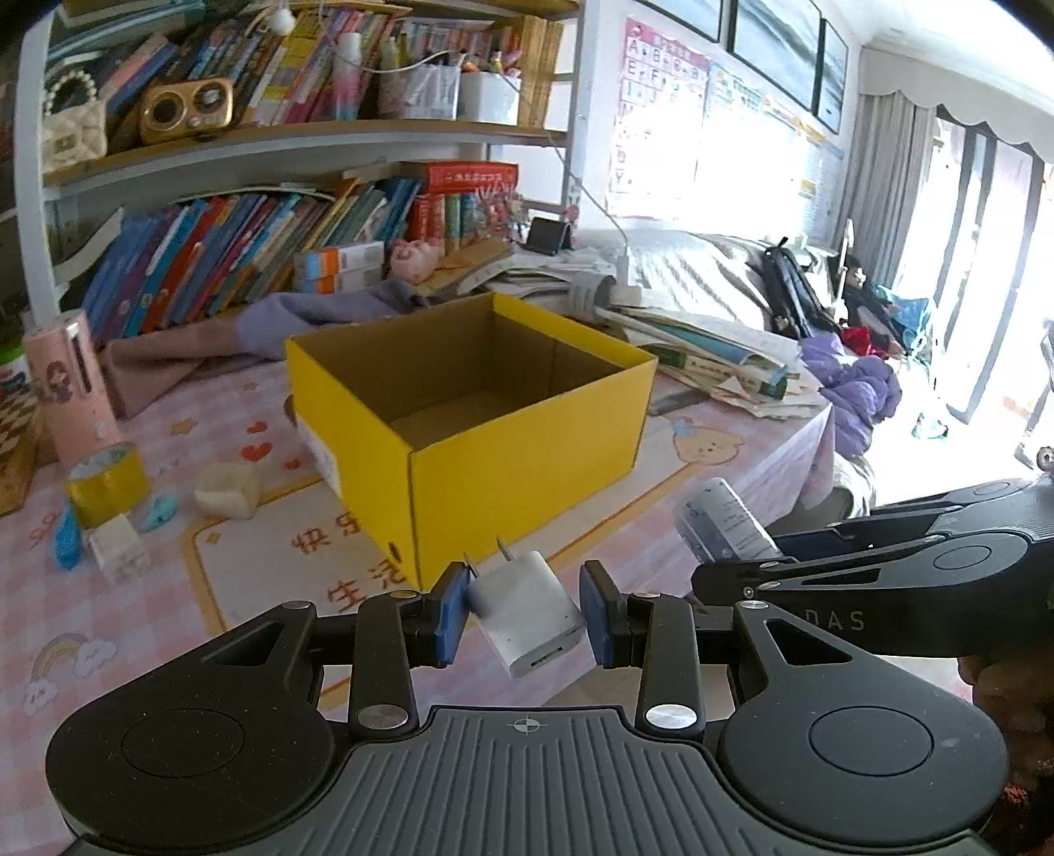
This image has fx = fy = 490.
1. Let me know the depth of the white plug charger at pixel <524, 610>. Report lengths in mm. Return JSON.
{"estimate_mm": 131}
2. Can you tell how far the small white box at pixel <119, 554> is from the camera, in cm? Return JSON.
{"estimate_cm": 27.7}
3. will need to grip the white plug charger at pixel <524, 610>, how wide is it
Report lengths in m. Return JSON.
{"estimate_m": 0.026}
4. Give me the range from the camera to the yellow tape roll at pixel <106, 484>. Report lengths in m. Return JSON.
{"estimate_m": 0.309}
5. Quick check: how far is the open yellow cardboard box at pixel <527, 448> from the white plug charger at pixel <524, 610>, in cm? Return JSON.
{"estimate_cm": 20.8}
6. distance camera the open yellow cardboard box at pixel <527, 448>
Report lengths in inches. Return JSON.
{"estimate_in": 13.2}
